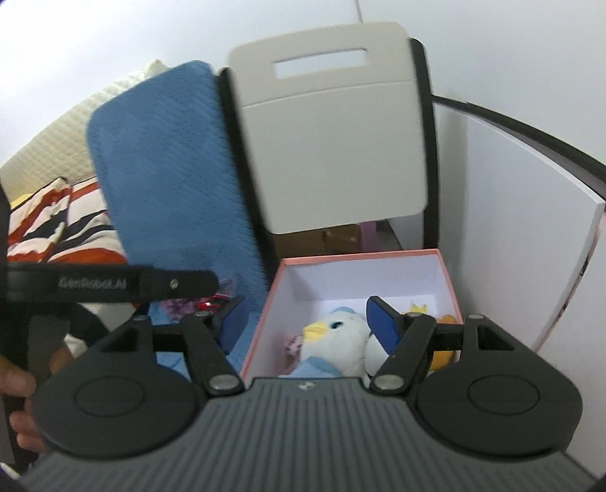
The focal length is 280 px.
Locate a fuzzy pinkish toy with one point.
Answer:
[292,346]

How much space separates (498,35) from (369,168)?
0.286 m

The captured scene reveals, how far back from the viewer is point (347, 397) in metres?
0.052

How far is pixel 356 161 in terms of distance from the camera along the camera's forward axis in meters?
0.413

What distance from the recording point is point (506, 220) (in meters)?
0.328

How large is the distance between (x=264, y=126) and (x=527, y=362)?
16.61 inches

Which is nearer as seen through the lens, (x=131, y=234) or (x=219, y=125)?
(x=219, y=125)

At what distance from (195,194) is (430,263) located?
417 mm

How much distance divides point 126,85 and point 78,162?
39.9 centimetres

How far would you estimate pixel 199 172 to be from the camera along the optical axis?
0.433m

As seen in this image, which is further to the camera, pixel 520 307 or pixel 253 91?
pixel 253 91

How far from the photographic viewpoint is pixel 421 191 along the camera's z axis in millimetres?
419

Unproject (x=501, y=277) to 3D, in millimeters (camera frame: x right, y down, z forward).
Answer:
(297, 64, 355)

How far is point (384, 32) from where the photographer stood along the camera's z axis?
0.320 metres

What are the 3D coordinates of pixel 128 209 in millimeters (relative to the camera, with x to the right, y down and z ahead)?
(-382, -55, 507)

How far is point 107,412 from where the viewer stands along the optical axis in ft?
0.125

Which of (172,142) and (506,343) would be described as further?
(172,142)

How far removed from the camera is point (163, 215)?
1.622ft
